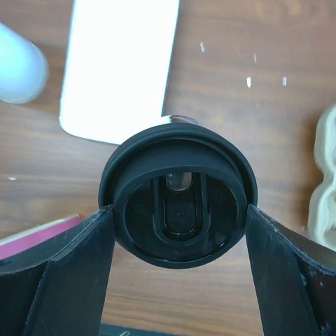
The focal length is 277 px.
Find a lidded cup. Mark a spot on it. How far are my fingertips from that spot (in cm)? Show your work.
Where the fingertips would meet: at (180, 205), depth: about 14.9 cm
Lidded cup: at (178, 196), depth: about 14.7 cm
Forward = object depth - fingertip depth = 14.7 - 14.9 = -0.2 cm
Right of the fingertips: about -0.1 cm
Down from the fingertips: about -0.5 cm
Straight-line distance = sqrt(forward^2 + right^2 + down^2) = sqrt((-0.2)^2 + (-0.1)^2 + (-0.5)^2) = 0.5 cm
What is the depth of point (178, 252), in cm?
15.1
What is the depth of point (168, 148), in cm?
13.4
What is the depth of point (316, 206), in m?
0.39
